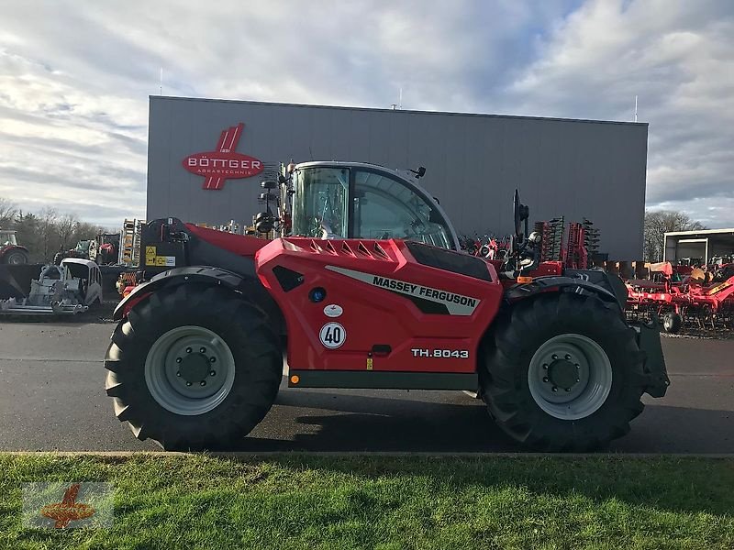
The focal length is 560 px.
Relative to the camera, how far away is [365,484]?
370cm

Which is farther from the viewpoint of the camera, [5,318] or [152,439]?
[5,318]

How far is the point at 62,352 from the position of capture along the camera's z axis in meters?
9.04

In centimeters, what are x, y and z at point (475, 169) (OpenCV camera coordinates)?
(444, -432, 2283)

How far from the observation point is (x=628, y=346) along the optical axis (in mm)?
4547

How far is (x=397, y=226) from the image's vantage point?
551 cm

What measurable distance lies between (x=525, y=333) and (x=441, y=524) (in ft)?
5.87

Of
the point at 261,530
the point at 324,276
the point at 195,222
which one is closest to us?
the point at 261,530

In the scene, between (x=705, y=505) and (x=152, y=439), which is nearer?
(x=705, y=505)

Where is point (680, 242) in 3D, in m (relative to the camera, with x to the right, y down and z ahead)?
(23.87, -2.48, 42.62)

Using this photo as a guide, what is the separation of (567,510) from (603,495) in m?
0.40

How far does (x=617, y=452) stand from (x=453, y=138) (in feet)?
63.7

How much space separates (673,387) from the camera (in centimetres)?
750

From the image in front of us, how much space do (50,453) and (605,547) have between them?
3.83 meters

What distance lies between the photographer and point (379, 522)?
10.5 feet

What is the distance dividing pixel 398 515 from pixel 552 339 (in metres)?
2.03

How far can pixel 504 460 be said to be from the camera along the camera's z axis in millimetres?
4230

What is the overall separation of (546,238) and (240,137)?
1204 cm

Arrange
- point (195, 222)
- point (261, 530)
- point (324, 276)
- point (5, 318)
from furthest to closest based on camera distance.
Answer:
point (195, 222) > point (5, 318) > point (324, 276) > point (261, 530)

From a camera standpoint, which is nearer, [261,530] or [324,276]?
[261,530]

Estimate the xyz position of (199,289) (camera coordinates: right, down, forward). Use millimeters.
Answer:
(-1339, 114, 4473)

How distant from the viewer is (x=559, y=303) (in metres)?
4.55

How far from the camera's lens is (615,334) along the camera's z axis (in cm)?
455
